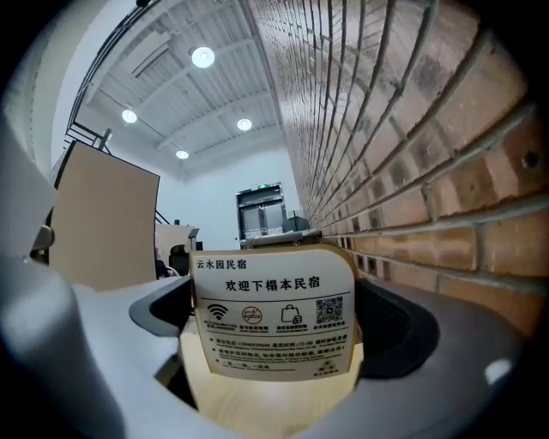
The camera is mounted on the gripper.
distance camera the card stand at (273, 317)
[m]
0.067 m.
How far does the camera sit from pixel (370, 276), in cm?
28.8 cm.
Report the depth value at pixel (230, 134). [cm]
492.9 cm.
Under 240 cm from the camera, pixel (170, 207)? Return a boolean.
False
